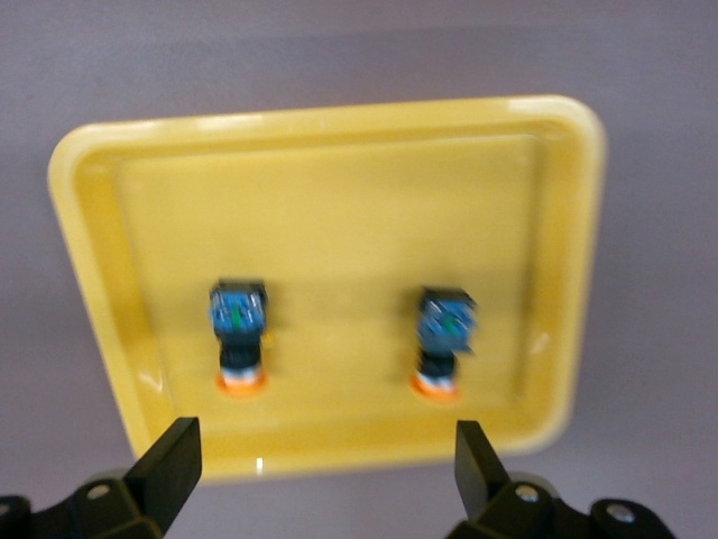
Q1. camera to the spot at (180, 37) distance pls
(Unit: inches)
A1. 10.0 in.

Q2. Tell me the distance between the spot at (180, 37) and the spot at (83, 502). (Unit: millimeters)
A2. 249 mm.

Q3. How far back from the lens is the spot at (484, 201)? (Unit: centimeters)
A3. 30.1 cm.

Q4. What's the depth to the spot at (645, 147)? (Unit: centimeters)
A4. 29.5 cm.

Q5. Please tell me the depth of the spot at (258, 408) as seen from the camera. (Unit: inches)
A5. 13.7 in.

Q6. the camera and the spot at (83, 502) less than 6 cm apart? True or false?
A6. False.

